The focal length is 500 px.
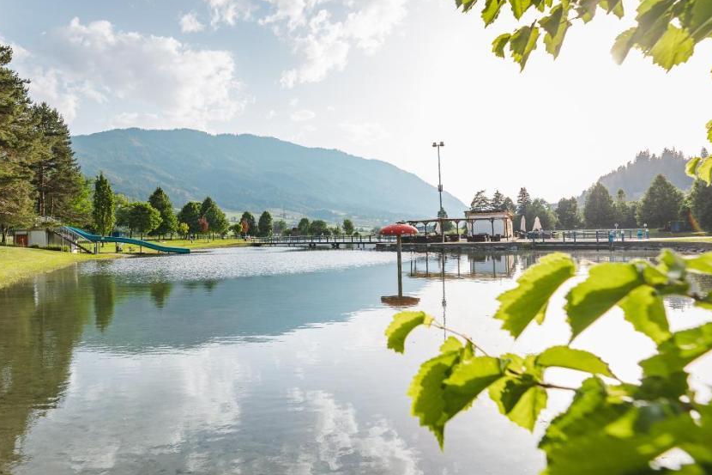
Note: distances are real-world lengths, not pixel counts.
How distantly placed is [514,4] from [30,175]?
1721 inches

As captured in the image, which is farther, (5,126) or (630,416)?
(5,126)

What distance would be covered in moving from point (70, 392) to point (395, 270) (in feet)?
80.8

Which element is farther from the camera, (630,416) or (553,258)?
(553,258)

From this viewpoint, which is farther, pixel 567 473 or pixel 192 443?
pixel 192 443

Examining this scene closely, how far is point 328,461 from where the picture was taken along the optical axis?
20.6 ft

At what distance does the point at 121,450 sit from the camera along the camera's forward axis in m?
6.24

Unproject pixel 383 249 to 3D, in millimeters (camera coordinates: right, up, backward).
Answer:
(2968, -1292, -60118)

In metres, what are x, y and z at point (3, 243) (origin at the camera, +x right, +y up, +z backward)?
(-37.35, -0.63, -48.94)

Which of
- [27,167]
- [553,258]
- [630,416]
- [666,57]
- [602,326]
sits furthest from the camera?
[27,167]

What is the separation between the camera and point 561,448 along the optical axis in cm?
66

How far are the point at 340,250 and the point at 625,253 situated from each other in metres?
32.8

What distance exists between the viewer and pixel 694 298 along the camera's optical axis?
2.43 feet

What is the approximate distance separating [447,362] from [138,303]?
19158 mm

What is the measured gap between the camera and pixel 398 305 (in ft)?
55.5

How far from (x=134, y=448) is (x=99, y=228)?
69147 millimetres

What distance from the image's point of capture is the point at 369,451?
659 cm

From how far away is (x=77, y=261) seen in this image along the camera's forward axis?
41363 mm

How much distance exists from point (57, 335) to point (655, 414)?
48.0ft

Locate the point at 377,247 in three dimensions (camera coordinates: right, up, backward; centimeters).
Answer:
(236, -114, -6281)

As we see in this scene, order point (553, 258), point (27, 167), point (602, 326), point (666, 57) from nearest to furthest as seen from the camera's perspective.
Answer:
point (553, 258) < point (666, 57) < point (602, 326) < point (27, 167)

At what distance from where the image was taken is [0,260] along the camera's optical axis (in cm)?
2976

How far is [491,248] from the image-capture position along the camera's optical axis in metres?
50.0
